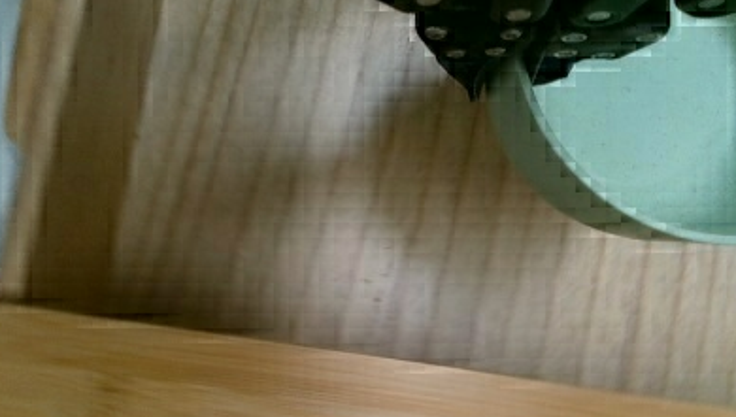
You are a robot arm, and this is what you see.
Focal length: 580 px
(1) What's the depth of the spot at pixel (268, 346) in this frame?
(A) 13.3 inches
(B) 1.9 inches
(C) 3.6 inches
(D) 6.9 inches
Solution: D
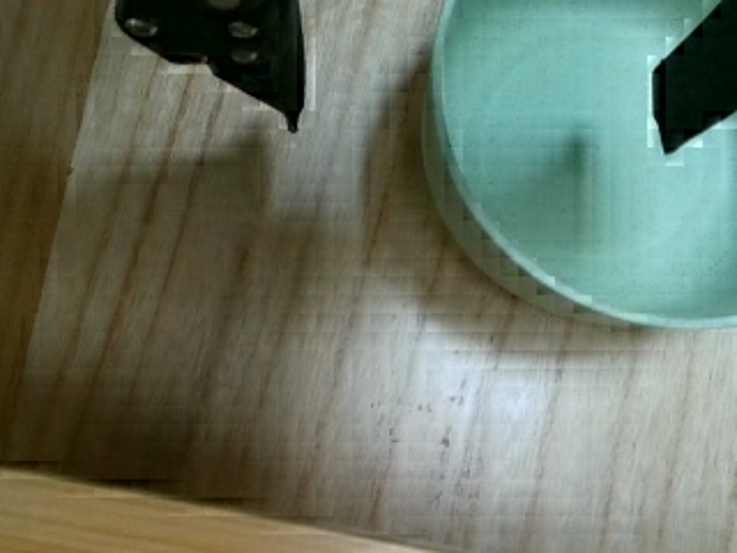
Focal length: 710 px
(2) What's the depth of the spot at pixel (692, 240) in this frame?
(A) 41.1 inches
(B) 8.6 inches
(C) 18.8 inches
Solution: B
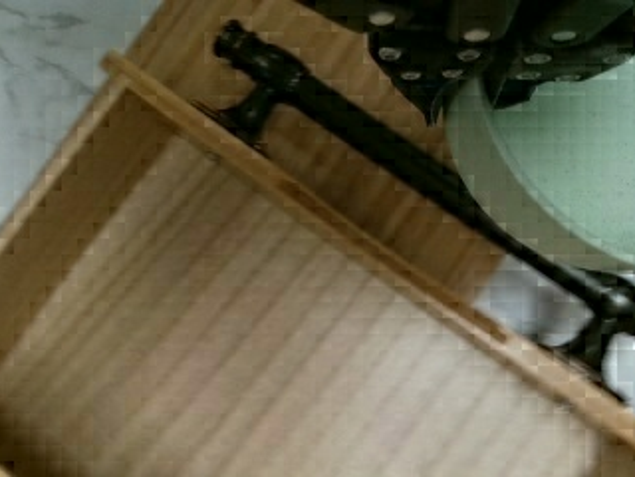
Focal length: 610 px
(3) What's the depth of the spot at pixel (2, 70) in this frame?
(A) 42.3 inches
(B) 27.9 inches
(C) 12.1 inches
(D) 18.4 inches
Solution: D
